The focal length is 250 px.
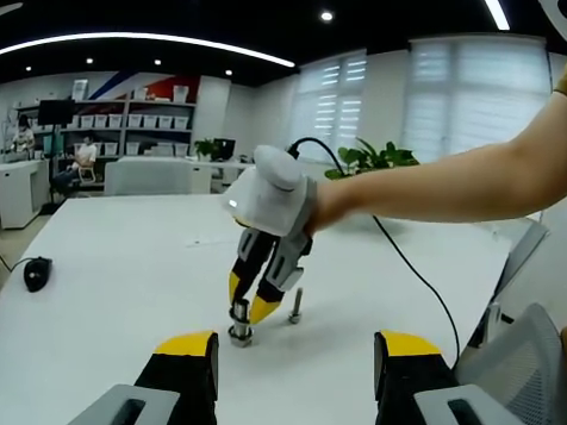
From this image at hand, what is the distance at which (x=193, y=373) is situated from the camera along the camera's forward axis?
7.2 centimetres

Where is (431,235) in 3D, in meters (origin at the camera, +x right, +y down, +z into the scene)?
(0.724, 0.104, 1.078)

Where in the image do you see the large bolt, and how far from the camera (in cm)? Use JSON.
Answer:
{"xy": [242, 335], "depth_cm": 30.3}

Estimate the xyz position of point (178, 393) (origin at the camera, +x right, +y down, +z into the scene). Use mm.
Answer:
(-34, 57, 60)

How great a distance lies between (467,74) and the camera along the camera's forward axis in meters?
1.867

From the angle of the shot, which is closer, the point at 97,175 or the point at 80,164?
the point at 80,164

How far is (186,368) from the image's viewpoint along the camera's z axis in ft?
0.242

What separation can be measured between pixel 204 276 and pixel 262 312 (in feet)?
0.761

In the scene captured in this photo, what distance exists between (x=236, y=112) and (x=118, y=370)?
5.968 m

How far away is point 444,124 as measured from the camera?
2175mm

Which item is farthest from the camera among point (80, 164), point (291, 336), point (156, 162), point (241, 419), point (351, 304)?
point (80, 164)

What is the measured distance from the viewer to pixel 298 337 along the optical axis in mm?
337

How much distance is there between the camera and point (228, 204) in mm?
240

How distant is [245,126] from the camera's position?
5770mm

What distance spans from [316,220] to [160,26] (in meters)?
4.678

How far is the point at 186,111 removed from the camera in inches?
189.40

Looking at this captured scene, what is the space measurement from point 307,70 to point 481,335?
4754mm

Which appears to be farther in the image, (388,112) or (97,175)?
(97,175)
